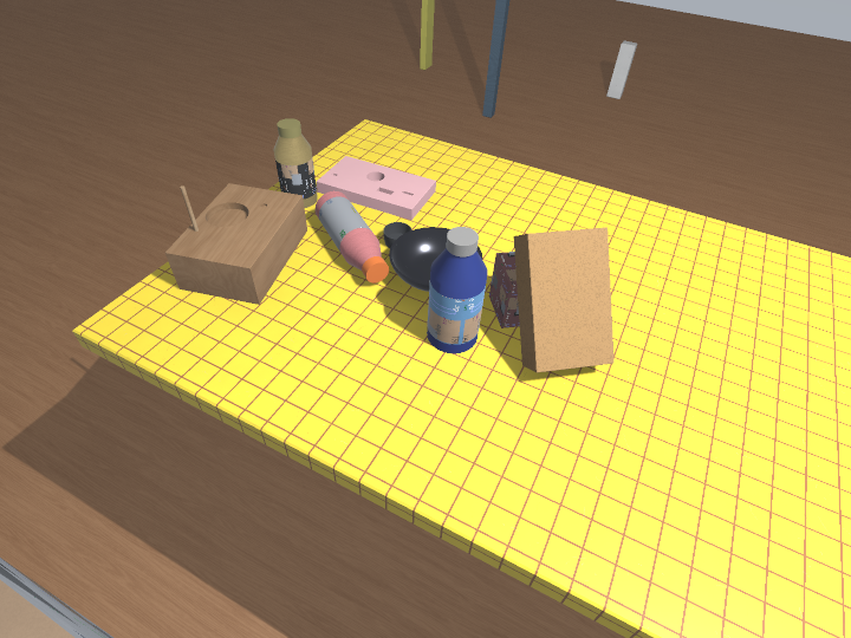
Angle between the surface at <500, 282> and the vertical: 0°
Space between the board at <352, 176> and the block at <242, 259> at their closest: 3in
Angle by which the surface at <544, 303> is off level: 50°
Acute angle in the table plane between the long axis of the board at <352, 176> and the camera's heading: 68°
